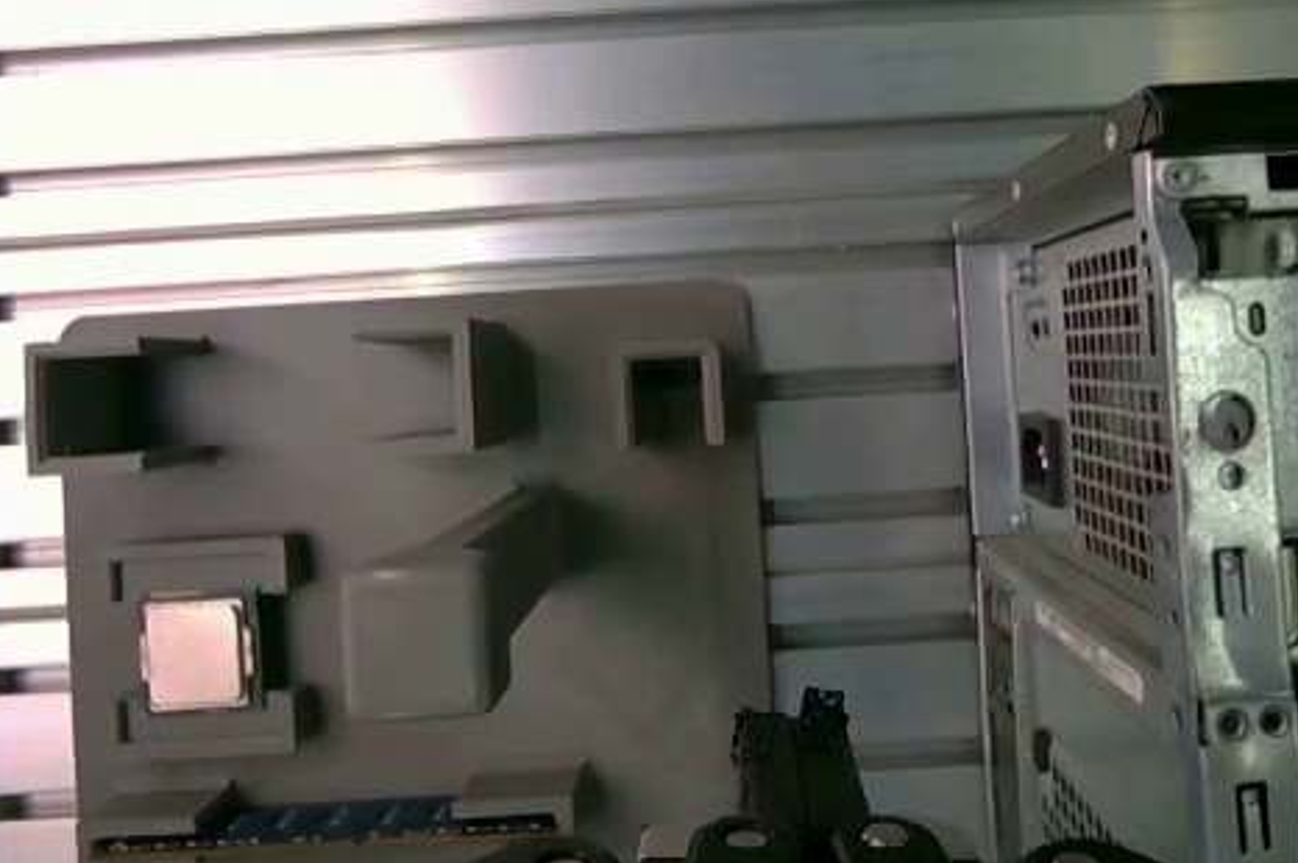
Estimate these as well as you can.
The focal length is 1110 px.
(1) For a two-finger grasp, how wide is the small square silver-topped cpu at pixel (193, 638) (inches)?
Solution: 1.3 inches
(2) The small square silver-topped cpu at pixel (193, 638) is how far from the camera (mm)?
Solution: 332 millimeters
